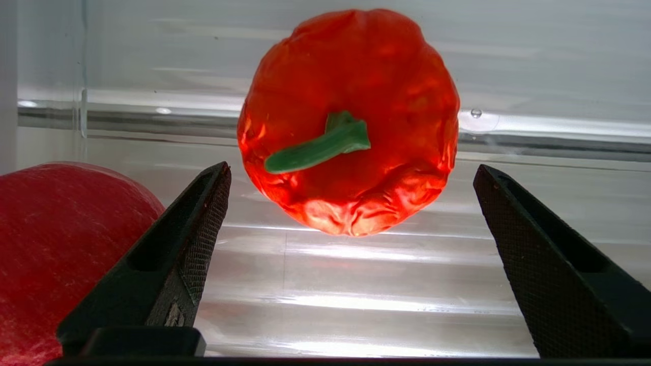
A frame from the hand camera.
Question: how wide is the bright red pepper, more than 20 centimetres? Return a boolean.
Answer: False

